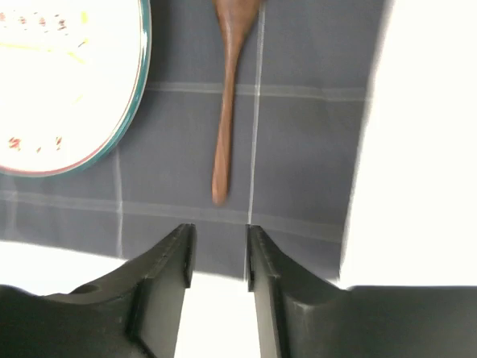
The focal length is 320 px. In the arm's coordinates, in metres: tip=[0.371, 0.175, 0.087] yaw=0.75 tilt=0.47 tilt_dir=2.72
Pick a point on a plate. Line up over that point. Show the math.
Plate: pixel (57, 68)
Spot straight below the gripper: (245, 172)
Gap right in the image ~ -0.125 m
Gap up in the image ~ 0.066 m
Image right, in the arm's axes = (cos(yaw), sin(yaw)) = (cos(0.75), sin(0.75)) = (0.732, 0.682)
Image up, in the arm's axes = (-sin(yaw), cos(yaw)) = (-0.682, 0.732)
Move = gap right * image right + gap up * image up = -0.125 * (0.732, 0.682) + 0.066 * (-0.682, 0.732) = (-0.137, -0.037) m
Target = tip + move = (0.371, 0.175) + (-0.137, -0.037) = (0.234, 0.138) m
Length of the move = sqrt((-0.137)**2 + (-0.037)**2) = 0.142 m
Lined up to begin with (within 0.02 m)? 0.142 >= 0.02, so no
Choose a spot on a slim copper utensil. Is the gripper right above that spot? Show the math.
Slim copper utensil: pixel (236, 14)
Spot straight below the gripper: (245, 172)
Gap right in the image ~ -0.006 m
Gap up in the image ~ 0.096 m
Image right, in the arm's axes = (cos(yaw), sin(yaw)) = (cos(0.75), sin(0.75)) = (0.732, 0.682)
Image up, in the arm's axes = (-sin(yaw), cos(yaw)) = (-0.682, 0.732)
Move = gap right * image right + gap up * image up = -0.006 * (0.732, 0.682) + 0.096 * (-0.682, 0.732) = (-0.070, 0.066) m
Target = tip + move = (0.371, 0.175) + (-0.070, 0.066) = (0.301, 0.241) m
Length of the move = sqrt((-0.070)**2 + 0.066**2) = 0.096 m
Lined up (within 0.02 m)? 0.096 >= 0.02, so no
